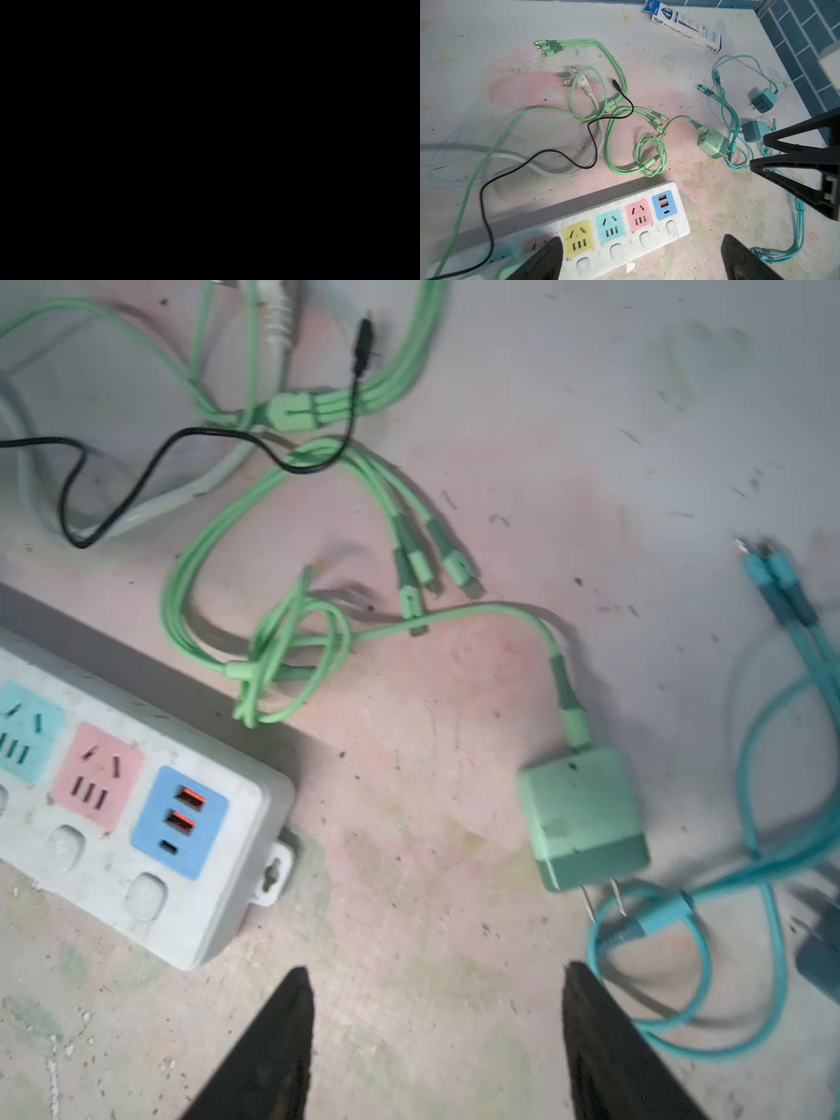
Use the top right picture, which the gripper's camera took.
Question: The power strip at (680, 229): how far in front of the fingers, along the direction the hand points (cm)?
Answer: 10.5 cm.

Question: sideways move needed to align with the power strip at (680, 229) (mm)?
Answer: Right by 63 mm.

